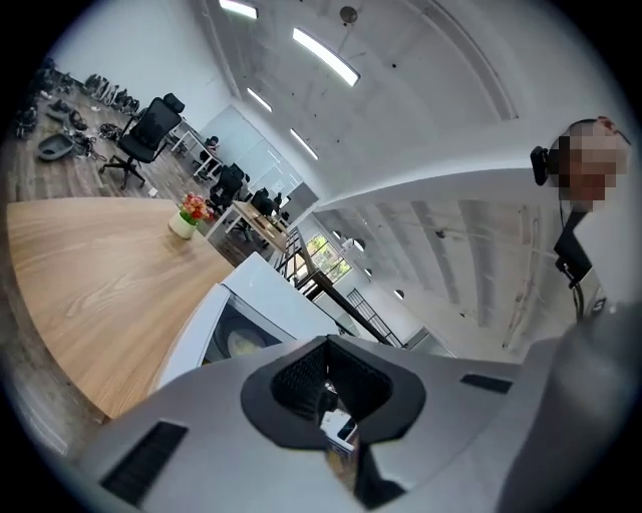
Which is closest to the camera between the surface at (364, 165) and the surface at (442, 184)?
The surface at (442, 184).
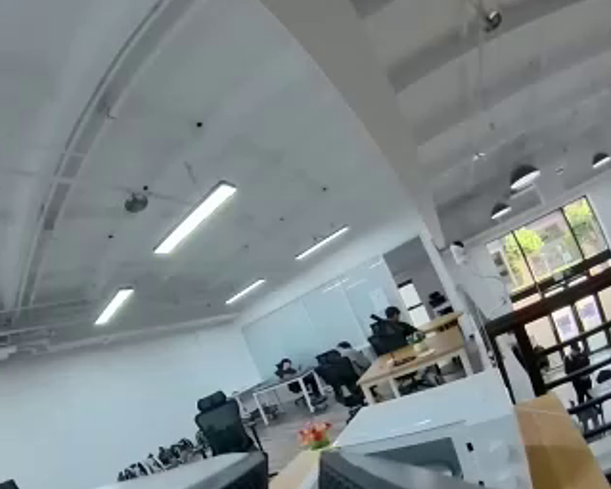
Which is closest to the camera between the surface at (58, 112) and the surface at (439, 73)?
The surface at (58, 112).
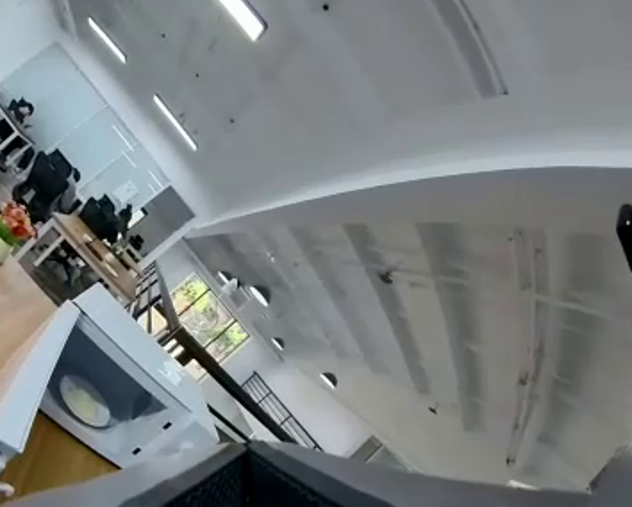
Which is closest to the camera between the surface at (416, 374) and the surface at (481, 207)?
The surface at (481, 207).
